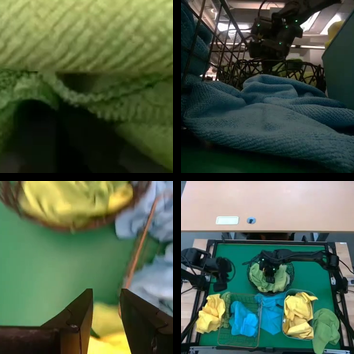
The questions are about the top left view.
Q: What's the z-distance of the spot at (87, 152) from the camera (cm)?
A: Roughly 7.5 cm from the viewpoint.
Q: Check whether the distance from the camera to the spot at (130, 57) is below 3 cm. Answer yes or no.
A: no
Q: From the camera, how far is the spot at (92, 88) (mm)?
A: Somewhere near 87 mm.
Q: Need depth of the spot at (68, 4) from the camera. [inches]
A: 2.8 in, roughly.
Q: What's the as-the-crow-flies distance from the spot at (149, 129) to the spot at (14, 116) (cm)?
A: It's about 3.1 cm.
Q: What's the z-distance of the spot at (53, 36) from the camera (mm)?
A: 72 mm from the camera.
